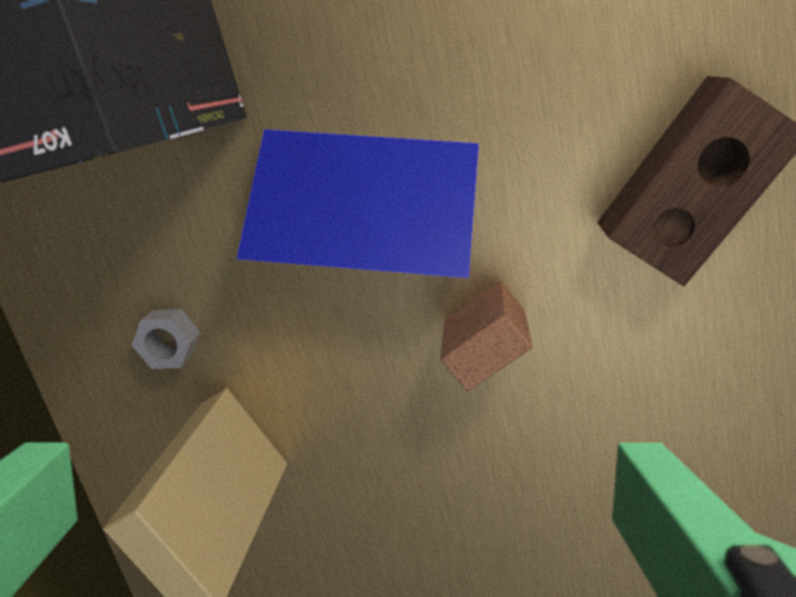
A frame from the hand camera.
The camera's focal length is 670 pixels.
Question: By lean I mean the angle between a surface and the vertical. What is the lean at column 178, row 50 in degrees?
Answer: 0 degrees.

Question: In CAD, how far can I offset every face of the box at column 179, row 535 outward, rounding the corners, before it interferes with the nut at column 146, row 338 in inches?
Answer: 1.1 inches.

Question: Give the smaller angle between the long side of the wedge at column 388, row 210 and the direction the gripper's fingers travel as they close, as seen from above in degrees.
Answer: 3 degrees.

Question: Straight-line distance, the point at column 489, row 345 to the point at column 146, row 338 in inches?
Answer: 8.2 inches.

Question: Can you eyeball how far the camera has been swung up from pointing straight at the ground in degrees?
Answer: 21 degrees.

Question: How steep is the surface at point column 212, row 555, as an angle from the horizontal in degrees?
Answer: 90 degrees.

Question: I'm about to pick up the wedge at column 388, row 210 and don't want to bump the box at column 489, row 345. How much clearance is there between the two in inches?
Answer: 1.0 inches.

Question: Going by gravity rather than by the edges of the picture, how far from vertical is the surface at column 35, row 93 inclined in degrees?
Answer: 90 degrees.

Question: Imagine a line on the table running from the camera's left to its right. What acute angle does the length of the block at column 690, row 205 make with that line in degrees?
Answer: 59 degrees.

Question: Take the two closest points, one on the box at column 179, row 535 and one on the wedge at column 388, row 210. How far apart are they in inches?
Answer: 4.2 inches.

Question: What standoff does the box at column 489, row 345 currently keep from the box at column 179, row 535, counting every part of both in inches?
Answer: 5.6 inches.

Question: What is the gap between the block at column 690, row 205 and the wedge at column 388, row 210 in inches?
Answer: 2.7 inches.

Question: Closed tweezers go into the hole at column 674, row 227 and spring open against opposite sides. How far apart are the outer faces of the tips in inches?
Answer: 0.8 inches.

